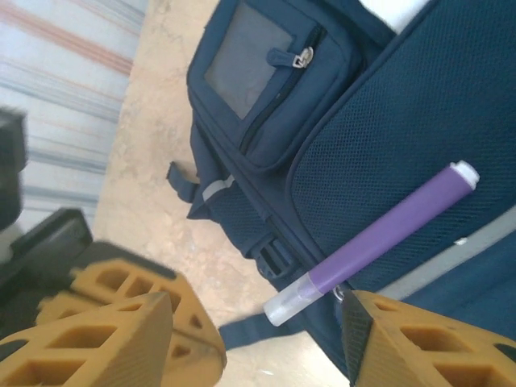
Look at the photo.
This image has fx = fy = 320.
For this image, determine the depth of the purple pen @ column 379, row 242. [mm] roughly 166 millimeters
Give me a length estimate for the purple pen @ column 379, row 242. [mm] roughly 137 millimeters
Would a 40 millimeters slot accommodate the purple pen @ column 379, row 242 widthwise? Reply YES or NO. YES
